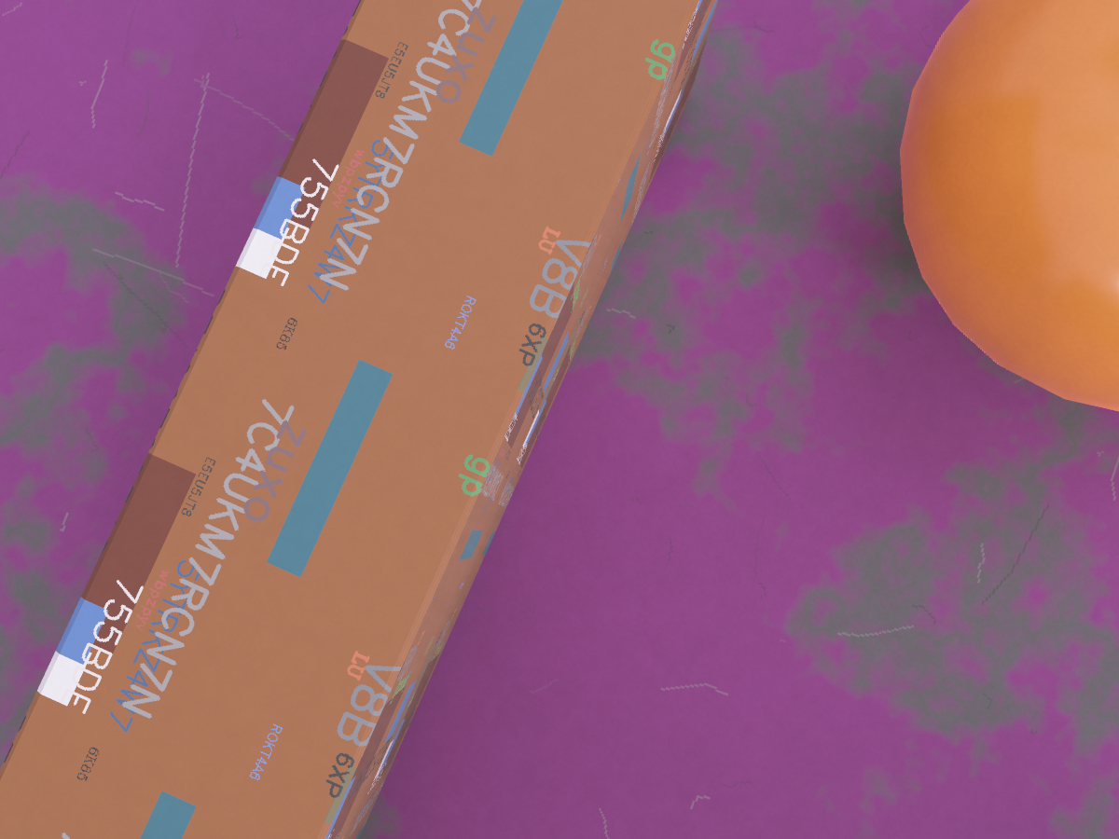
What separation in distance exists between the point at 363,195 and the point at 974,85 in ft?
0.312

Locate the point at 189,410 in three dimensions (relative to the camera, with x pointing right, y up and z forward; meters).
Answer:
(-0.045, 0.001, 0.173)

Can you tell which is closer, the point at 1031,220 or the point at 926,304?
the point at 1031,220

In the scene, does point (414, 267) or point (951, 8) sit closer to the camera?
point (414, 267)

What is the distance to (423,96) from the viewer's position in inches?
6.95

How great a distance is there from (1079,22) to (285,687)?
141mm

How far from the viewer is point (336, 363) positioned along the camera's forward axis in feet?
0.570

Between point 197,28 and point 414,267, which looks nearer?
point 414,267

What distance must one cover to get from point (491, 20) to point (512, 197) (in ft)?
0.074

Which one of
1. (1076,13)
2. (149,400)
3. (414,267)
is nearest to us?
(414,267)

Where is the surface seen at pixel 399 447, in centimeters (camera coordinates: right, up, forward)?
(-1.9, -0.3, 17.3)

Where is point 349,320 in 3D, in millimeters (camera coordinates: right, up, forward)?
(-26, 12, 174)

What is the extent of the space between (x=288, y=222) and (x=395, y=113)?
19 mm

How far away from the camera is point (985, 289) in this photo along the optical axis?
0.216 metres

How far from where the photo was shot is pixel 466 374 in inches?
6.84

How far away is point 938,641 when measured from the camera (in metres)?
0.259

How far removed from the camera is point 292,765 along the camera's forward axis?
17.0 cm

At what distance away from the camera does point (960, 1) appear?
269 millimetres

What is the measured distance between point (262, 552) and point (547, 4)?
76 millimetres

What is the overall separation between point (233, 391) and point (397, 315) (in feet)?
0.072

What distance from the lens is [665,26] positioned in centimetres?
17.7

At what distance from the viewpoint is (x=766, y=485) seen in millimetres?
261

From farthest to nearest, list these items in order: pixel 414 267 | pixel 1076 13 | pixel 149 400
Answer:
pixel 149 400 > pixel 1076 13 > pixel 414 267
